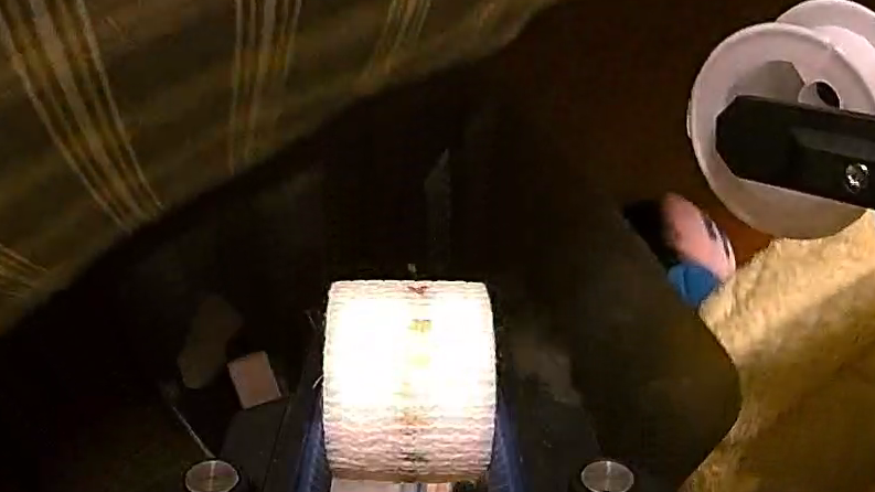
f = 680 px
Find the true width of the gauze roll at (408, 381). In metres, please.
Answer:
Approximately 0.026 metres.
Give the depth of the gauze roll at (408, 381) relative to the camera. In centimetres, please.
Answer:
Around 9.5 centimetres.
